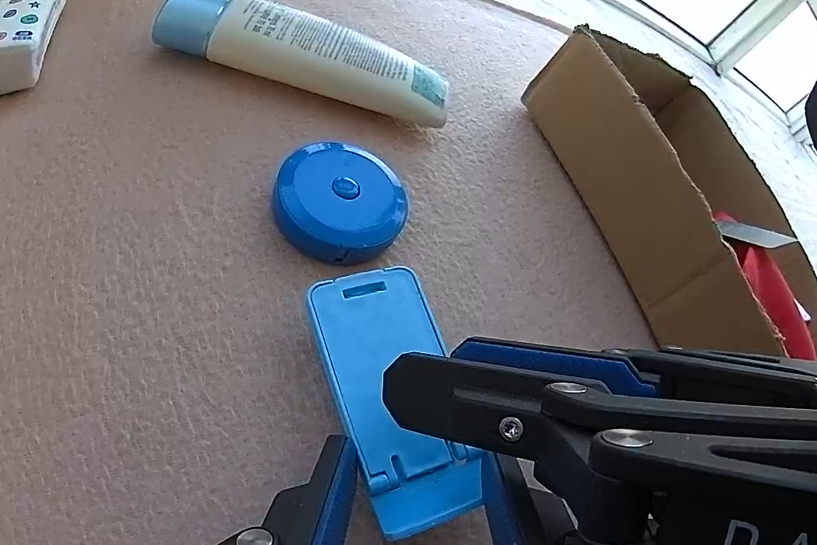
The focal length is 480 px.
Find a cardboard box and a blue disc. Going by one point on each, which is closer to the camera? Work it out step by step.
Cardboard box: pixel (644, 145), depth ≈ 20.6 cm
Blue disc: pixel (337, 201), depth ≈ 16.1 cm
Depths: 16.1 < 20.6
Answer: blue disc
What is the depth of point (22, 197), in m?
0.12
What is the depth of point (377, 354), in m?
0.14
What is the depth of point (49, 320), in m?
0.11
